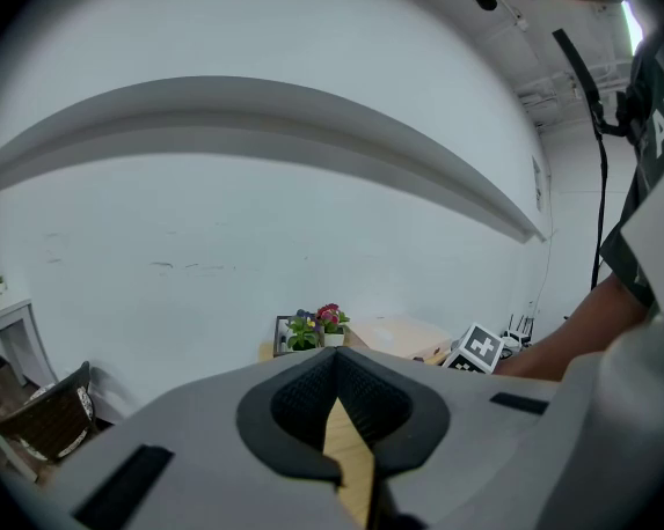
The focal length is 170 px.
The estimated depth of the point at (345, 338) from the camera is 24.2in.
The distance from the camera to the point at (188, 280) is 17.5in.
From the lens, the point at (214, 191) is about 17.1in away.
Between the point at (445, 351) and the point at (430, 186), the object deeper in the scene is the point at (430, 186).
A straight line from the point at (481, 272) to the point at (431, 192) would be 27.6in long.
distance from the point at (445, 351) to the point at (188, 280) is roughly 34.7in
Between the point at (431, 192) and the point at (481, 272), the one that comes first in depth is the point at (431, 192).
